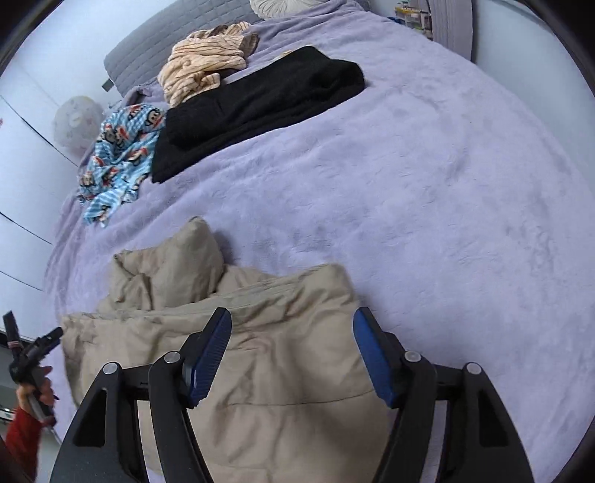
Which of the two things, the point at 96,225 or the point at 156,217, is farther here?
the point at 96,225

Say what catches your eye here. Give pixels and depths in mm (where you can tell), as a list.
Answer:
- jacket [167, 268]: 241 mm
- grey headboard [178, 37]
- red sleeve [25, 420]

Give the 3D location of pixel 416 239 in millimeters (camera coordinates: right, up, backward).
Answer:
(138, 16, -225)

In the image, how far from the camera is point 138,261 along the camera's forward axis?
0.303 metres

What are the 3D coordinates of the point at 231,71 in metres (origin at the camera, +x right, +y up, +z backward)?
(-0.197, 0.613, -0.567)

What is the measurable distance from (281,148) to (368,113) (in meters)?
0.166

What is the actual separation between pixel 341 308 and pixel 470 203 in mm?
211

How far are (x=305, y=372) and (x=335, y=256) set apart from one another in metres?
0.129

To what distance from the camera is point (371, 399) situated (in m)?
0.159

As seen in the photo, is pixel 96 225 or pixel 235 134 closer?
pixel 235 134

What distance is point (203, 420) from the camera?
18.1 centimetres

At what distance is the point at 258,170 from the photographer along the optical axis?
34.1cm

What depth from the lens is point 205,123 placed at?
389 mm

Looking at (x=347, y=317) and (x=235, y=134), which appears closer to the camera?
(x=347, y=317)

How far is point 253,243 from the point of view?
0.295m

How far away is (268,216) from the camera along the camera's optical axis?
0.301m

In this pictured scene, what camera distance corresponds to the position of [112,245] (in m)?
0.411

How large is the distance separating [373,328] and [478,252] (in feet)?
0.673
